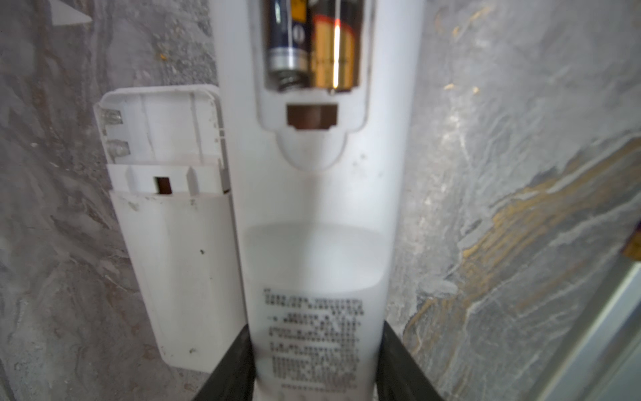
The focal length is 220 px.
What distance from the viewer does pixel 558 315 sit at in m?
0.093

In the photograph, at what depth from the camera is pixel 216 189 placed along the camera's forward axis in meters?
0.085

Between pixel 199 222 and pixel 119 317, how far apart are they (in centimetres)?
11.2

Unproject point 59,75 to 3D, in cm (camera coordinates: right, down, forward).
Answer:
(-10.9, -5.3, 9.6)

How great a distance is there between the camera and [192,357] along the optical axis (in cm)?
11.1

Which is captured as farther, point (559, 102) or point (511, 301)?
point (511, 301)

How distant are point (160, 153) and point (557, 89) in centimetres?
14.2

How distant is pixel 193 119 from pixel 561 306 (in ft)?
0.536

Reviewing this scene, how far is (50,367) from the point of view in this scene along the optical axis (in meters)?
0.174

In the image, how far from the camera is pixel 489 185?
82 millimetres

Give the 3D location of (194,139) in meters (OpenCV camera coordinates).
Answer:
(-0.047, -0.025, 0.088)

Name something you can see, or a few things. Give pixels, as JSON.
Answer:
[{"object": "white remote control", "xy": [319, 208]}]

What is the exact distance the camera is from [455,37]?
0.070 metres

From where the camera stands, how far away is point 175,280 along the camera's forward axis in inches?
3.80

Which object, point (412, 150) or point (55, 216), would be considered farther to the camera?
point (55, 216)

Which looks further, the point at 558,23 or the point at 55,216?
the point at 55,216

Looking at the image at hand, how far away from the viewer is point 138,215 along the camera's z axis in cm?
8.9
